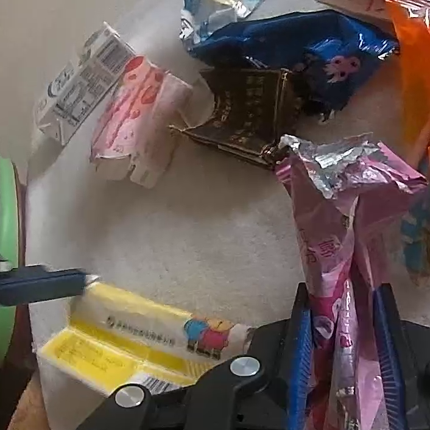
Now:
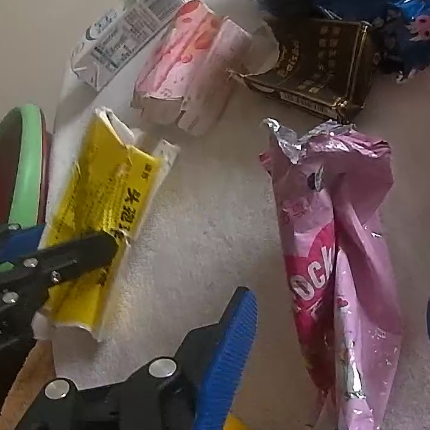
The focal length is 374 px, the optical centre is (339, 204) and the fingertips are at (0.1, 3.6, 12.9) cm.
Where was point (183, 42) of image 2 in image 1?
[130, 99]
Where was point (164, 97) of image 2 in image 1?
[115, 154]
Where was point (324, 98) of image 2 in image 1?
[252, 147]
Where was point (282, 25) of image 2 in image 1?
[214, 77]
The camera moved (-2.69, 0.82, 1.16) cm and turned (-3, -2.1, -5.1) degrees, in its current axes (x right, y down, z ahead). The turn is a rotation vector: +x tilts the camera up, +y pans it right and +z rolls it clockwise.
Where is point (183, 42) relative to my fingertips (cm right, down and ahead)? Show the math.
In image 1: (130, 99)
Lens distortion: too large to triangulate
Estimated depth ≈ 20.8 cm
Right of the camera ≈ -10.0 cm
Down from the camera ≈ -10.4 cm
From the fingertips = (right, down, depth) - fingertips = (-10.0, -10.4, 20.8) - (0.1, 3.6, 12.9) = (-10.1, -14.0, 7.9) cm
Would the fingertips close on that exact spot? no
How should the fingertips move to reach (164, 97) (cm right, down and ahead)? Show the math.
In image 1: (115, 154)
Lens distortion: too large to triangulate
Estimated depth ≈ 20.1 cm
Right of the camera ≈ -10.6 cm
Down from the camera ≈ -6.5 cm
From the fingertips = (right, down, depth) - fingertips = (-10.6, -6.5, 20.1) - (0.1, 3.6, 12.9) = (-10.7, -10.1, 7.2) cm
Would the fingertips close on that exact spot? no
